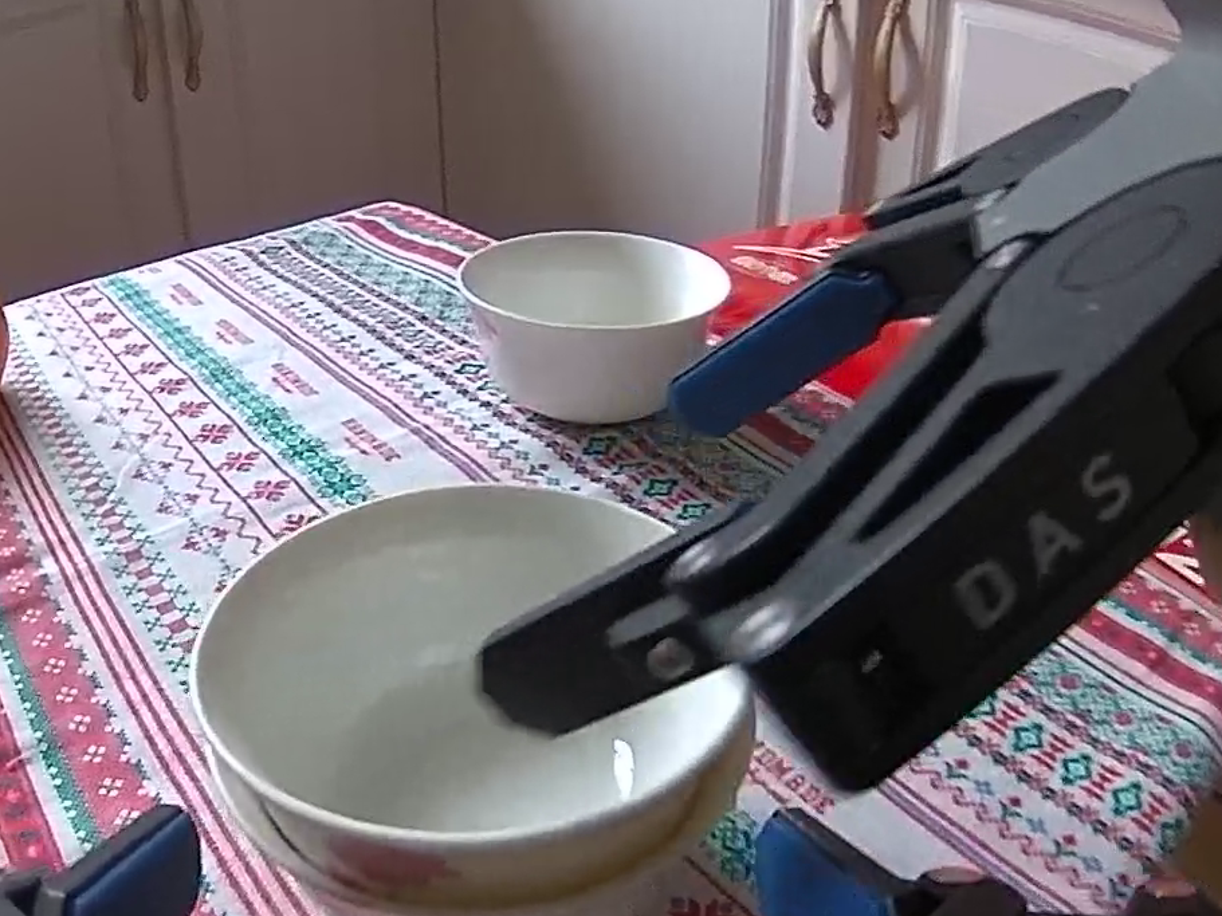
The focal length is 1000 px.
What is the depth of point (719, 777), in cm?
16.6
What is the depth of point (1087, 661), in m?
0.28
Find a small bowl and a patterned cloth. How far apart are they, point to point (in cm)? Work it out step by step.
Small bowl: pixel (606, 358), depth ~ 35.4 cm
Patterned cloth: pixel (39, 558), depth ~ 33.5 cm
Offset across the image ~ 21.6 cm
Depth offset = 35.4 - 33.5 = 1.9 cm
Distance = sqrt(offset across the image**2 + depth offset**2) = sqrt(21.6**2 + 1.9**2) = 21.7 cm
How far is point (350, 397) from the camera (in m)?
0.42
